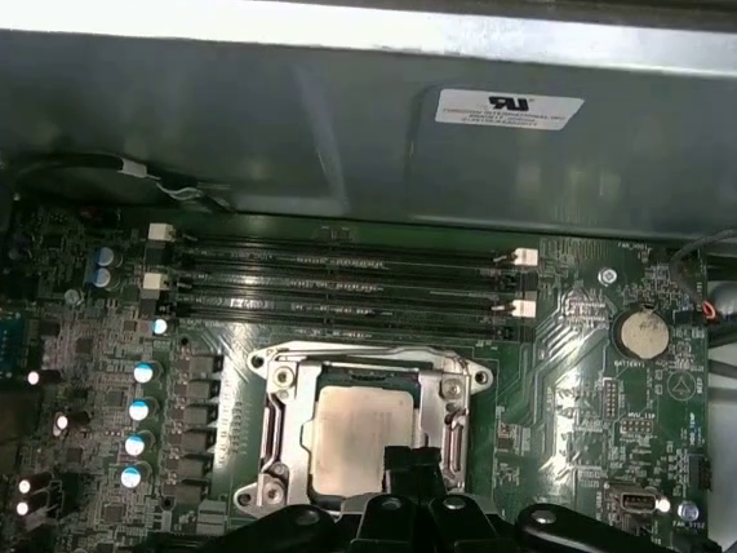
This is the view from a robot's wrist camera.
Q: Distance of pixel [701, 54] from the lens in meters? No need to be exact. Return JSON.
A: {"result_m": 0.07}
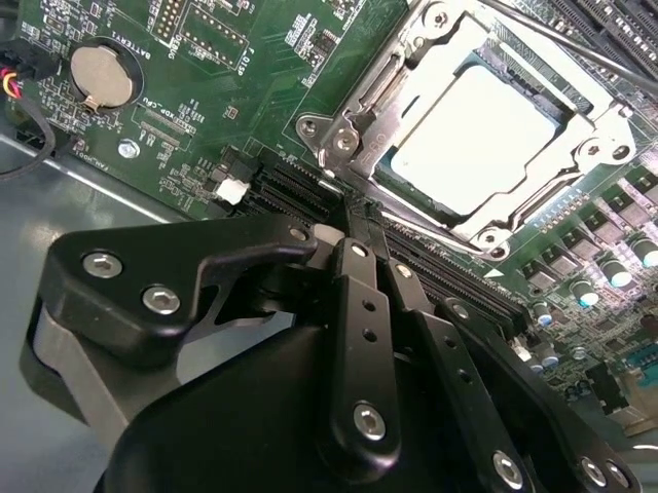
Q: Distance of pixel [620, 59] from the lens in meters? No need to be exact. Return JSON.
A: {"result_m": 0.12}
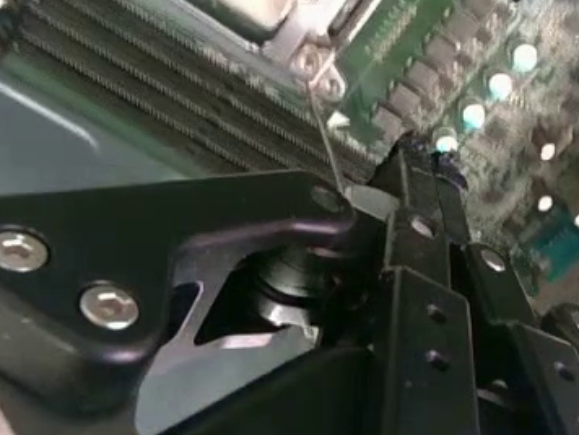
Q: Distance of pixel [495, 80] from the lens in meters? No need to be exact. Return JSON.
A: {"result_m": 0.21}
